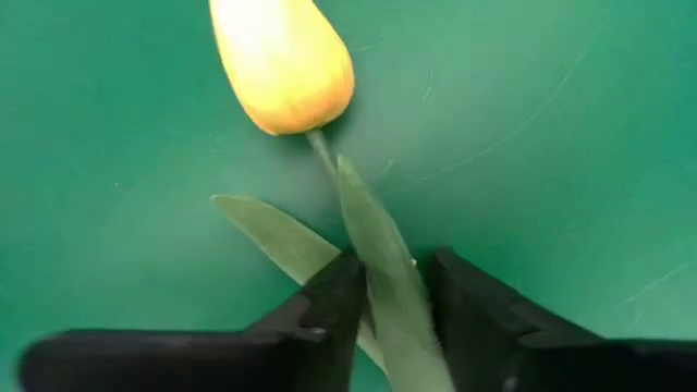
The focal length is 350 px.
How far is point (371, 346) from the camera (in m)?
0.097
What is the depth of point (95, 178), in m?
0.106
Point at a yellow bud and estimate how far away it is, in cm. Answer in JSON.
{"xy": [281, 48], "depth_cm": 7.8}
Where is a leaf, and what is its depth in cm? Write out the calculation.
Position in the image: (405, 333)
Opposite edges: (368, 282), (414, 268)
Apparent span = √((414 - 368)² + (282 - 268)²) = 48 px
Real span ≈ 1.3 cm
Distance from the camera = focal length × real span / apparent span = 350 × 1.3 / 48 = 9.5 cm
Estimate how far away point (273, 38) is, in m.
0.078
